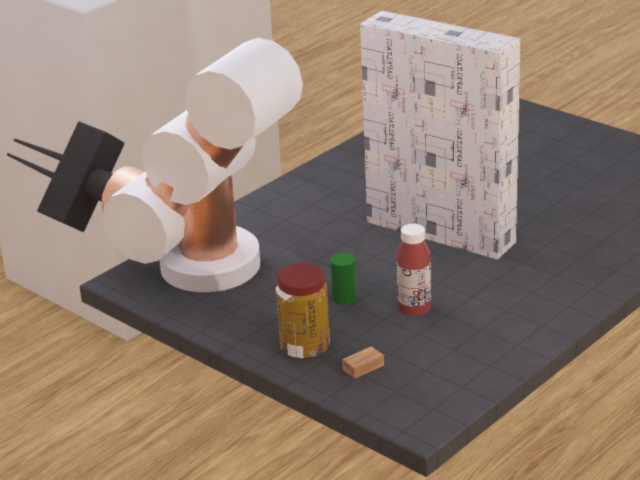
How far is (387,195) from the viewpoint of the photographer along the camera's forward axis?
2.171 metres

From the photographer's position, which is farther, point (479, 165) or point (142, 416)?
point (142, 416)

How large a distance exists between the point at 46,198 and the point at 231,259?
289 mm

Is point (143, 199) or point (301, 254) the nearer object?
point (143, 199)

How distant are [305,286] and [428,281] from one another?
0.654 ft

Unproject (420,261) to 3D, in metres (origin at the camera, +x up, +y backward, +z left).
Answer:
(-0.028, -1.952, -0.131)

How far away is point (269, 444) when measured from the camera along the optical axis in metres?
2.979

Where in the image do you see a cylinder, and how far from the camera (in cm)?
(343, 278), 200.4 cm

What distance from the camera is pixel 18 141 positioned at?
2.213m

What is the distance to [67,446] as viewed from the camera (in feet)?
9.856

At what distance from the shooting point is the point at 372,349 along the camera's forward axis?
1.899 m

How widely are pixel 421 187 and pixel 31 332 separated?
1505 mm

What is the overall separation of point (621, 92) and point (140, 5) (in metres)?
1.791

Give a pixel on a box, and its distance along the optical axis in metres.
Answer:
(441,130), 2.062 metres

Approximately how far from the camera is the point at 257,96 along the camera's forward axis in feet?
6.166

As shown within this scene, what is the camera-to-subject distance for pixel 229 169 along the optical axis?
79.27 inches

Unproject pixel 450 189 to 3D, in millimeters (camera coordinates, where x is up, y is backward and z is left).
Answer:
(71, -2100, -183)

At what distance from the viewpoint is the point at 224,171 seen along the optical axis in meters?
2.002

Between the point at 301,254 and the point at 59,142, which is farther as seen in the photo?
the point at 59,142
